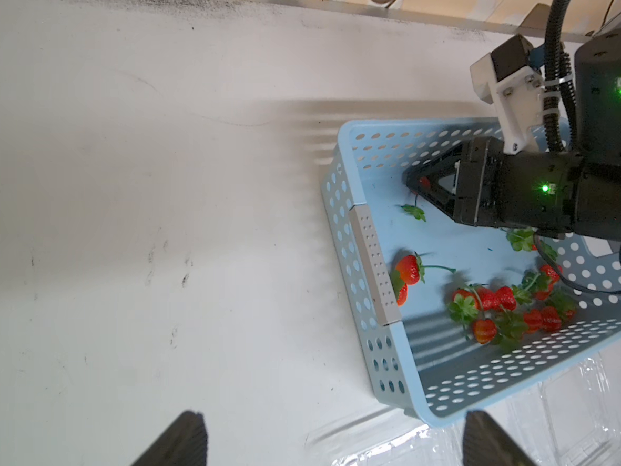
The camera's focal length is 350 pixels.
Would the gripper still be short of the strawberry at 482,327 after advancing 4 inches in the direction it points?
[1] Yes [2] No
[1] Yes
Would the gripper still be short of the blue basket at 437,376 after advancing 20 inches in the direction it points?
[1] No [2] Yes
[1] No
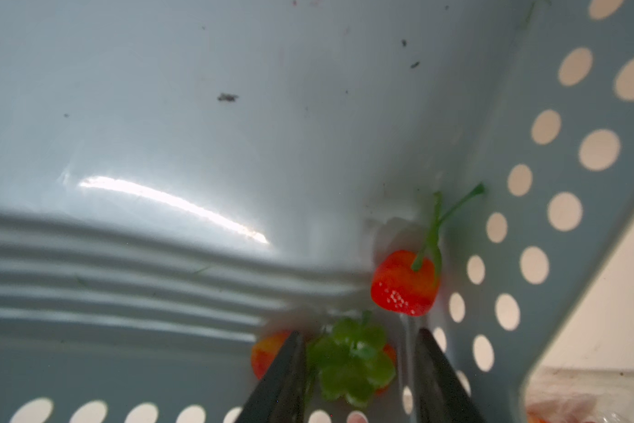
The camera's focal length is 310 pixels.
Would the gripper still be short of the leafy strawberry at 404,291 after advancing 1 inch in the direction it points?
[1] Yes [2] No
[2] No
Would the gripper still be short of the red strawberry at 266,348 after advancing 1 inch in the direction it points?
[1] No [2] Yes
[1] No
